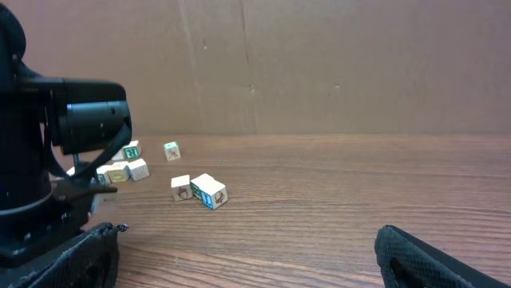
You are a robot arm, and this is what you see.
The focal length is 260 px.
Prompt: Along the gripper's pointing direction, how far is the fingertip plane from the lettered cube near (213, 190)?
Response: 261 mm

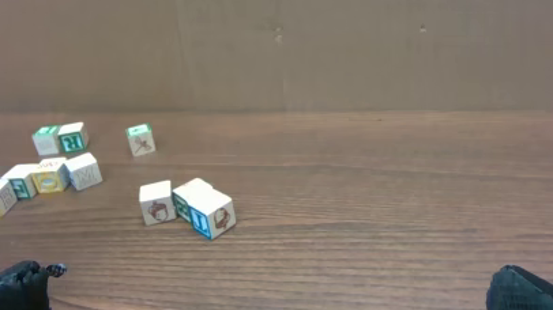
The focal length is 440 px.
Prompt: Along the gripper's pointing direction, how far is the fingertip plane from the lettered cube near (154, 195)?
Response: 292 mm

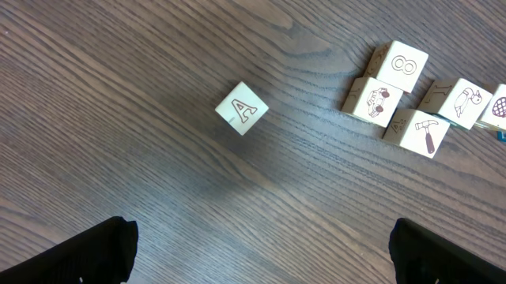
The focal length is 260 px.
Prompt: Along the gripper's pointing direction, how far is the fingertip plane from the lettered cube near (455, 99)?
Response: 118 mm

